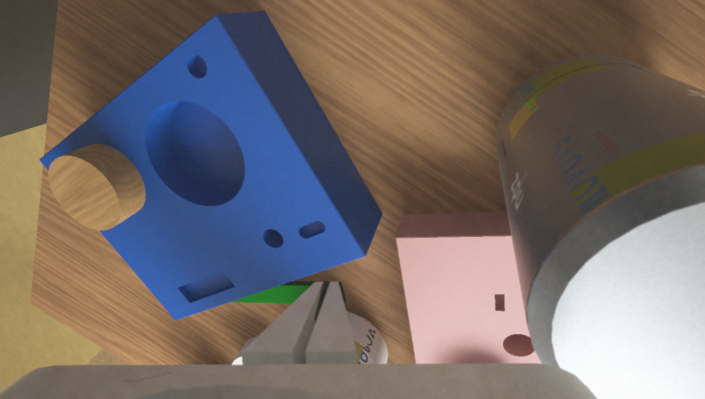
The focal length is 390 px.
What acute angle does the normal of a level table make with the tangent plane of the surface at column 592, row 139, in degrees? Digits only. 0
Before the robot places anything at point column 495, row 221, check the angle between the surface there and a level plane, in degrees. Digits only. 90
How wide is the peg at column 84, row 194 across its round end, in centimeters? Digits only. 4
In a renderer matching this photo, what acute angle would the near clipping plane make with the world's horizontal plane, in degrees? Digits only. 31
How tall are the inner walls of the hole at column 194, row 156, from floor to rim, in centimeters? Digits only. 2
